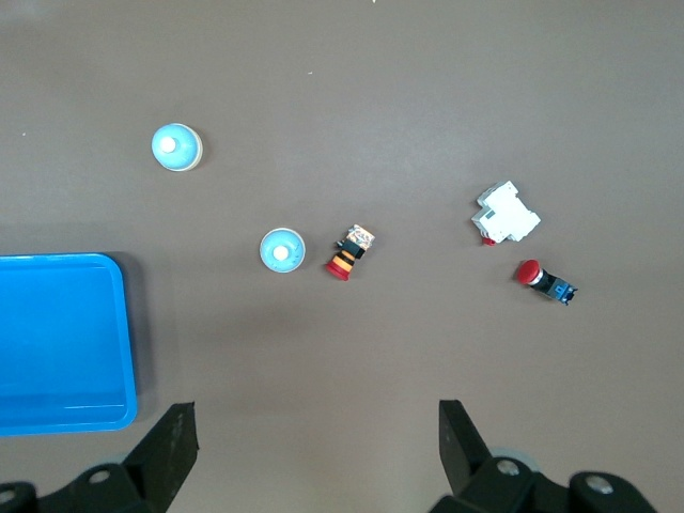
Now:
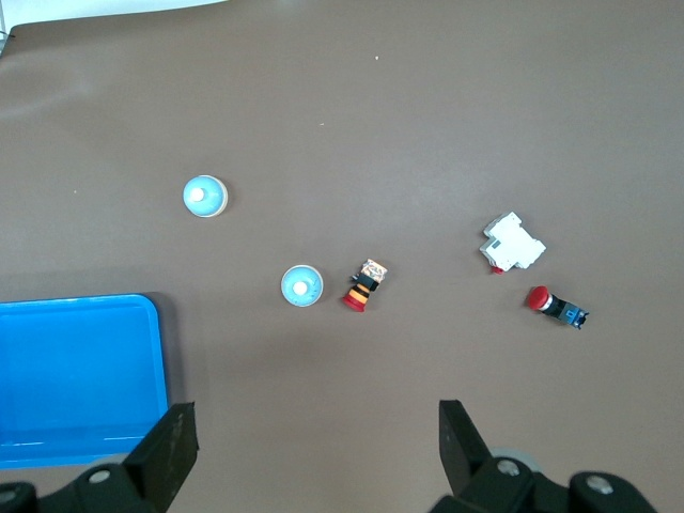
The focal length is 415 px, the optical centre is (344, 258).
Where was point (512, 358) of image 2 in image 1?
[497, 332]
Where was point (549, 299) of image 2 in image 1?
[540, 274]
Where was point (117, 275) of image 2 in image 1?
[75, 231]
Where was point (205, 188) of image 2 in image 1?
[177, 138]
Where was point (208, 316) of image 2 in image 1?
[179, 280]
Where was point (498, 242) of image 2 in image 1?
[492, 212]
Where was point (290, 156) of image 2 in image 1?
[273, 107]
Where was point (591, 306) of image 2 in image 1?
[580, 282]
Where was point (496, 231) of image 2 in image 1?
[491, 200]
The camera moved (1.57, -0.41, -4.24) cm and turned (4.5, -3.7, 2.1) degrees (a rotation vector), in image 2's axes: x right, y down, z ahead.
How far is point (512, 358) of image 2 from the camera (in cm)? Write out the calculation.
Match in image 1: (497, 332)
Lens distortion: small
With the camera's turn undone = (497, 332) rotated by (-4.5, 3.7, -2.1) degrees = (535, 362)
Disparity in x = 535 − 512 = 23 px
Pixels from centre = 535 − 344 = 191 px
Depth = (focal length × move right − pixels from centre × move ahead) ÷ disparity = (415 × 1.57 − 191 × (-4.24)) ÷ 23 = (651.55 − (-809.84)) ÷ 23 = 1461.39 ÷ 23 = 63.5 cm
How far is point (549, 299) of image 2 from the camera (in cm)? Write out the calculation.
Match in image 1: (540, 274)
Lens distortion: small
With the camera's turn undone = (540, 274) rotated by (-4.5, 3.7, -2.1) degrees = (576, 300)
Disparity in x = 576 − 549 = 27 px
Pixels from centre = 576 − 344 = 232 px
Depth = (focal length × move right − pixels from centre × move ahead) ÷ disparity = (415 × 1.57 − 232 × (-4.24)) ÷ 27 = (651.55 − (-983.68)) ÷ 27 = 1635.23 ÷ 27 = 60.6 cm
